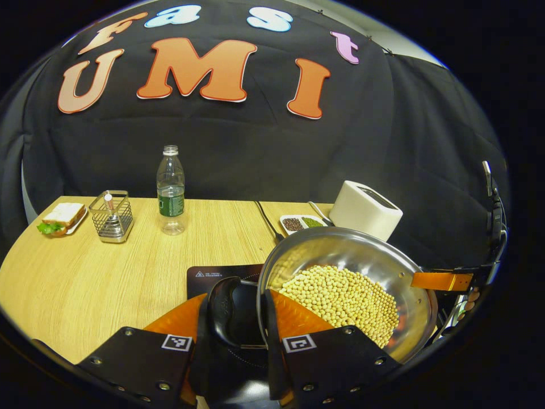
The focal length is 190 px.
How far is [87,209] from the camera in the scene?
324 millimetres

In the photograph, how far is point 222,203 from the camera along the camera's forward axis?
1.872 feet

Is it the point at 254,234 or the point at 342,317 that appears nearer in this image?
the point at 342,317

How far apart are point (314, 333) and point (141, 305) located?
0.936 ft

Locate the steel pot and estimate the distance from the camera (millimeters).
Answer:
(356, 267), 273 millimeters

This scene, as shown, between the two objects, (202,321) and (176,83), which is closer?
(202,321)

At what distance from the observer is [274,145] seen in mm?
631

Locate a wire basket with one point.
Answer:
(112, 216)

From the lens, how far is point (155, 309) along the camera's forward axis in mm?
201

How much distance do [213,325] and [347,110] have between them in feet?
2.64

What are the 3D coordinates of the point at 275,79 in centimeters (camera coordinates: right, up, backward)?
(3.7, 48.3, -48.7)

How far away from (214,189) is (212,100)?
0.38 m

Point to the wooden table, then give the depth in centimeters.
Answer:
(100, 284), 18.6 centimeters

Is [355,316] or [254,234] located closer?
[355,316]

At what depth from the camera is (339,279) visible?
24.8cm

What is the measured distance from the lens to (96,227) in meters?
0.26

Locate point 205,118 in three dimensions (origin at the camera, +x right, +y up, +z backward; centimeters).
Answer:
(-20.9, 33.2, -51.6)

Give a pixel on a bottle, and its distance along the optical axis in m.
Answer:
(171, 191), 0.342 m

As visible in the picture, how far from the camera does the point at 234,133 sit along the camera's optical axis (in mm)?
578

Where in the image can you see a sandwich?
[61,219]

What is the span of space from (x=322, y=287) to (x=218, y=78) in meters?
0.69

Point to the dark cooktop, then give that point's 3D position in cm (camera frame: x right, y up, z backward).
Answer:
[219,275], at (-7.9, -12.7, -25.6)

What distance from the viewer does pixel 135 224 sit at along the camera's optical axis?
371mm
